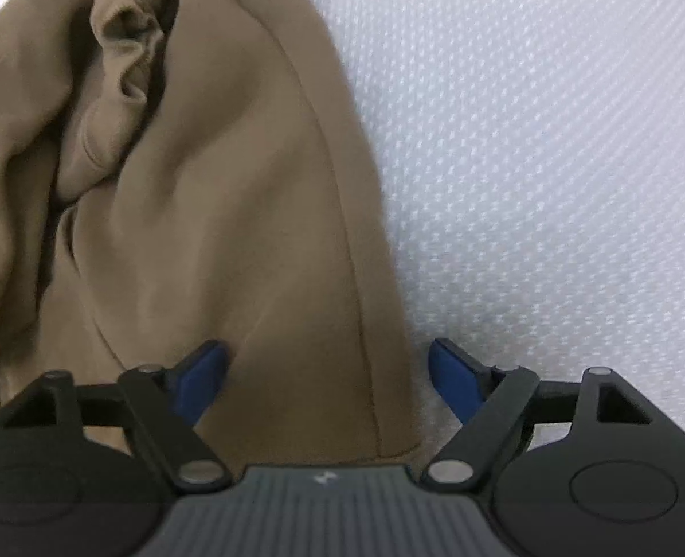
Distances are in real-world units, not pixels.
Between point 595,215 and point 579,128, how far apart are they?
0.033 meters

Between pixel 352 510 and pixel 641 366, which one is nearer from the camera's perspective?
pixel 352 510

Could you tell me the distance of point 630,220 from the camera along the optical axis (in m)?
0.128

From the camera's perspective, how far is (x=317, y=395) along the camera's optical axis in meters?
0.136

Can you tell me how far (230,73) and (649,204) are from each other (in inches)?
6.90

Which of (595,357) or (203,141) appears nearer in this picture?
(595,357)

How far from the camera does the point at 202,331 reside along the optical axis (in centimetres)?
15.2

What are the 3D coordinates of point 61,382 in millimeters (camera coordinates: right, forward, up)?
(-61, 77, -23)

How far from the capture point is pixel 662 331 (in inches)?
4.78

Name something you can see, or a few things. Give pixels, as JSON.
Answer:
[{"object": "ribbed cuff", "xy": [130, 22]}]

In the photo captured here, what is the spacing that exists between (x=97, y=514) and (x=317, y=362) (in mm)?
94

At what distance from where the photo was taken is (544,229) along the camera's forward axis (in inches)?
5.44

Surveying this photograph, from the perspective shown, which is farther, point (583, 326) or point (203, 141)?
point (203, 141)

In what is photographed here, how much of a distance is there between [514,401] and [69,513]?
8.1cm

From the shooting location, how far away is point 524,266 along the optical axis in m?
0.140

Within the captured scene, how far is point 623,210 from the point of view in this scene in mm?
129

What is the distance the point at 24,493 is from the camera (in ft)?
0.145

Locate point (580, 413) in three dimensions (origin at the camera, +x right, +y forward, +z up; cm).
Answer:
(4.7, 7.2, -2.7)
